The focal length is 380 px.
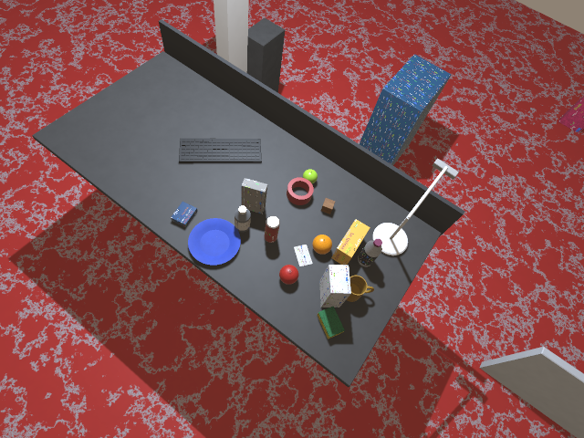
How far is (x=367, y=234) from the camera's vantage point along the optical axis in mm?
1577

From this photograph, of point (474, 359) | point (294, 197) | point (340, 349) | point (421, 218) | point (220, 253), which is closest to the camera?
point (340, 349)

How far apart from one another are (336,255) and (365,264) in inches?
4.93

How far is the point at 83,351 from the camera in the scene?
2.045 metres

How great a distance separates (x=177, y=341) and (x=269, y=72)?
1856 mm

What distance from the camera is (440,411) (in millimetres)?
2115

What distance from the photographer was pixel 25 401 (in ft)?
6.250

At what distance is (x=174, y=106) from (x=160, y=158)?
309 mm

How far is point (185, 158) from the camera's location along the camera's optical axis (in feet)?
5.350

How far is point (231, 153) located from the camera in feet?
5.483

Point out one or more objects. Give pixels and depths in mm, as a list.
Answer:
- box (335, 286): 1264 mm
- plate (213, 241): 1477 mm
- keyboard (220, 151): 1671 mm

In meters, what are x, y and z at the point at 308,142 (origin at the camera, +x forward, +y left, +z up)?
(1.775, -0.080, 0.359)

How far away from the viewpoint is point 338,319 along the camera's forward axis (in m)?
1.356

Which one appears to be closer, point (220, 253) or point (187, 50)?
point (220, 253)

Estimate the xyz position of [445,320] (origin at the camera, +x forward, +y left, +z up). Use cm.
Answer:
(237.3, -96.9, -64.1)

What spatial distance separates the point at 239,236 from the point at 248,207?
0.451 ft

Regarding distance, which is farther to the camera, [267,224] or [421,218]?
[421,218]

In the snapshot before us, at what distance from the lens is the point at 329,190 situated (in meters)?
1.662
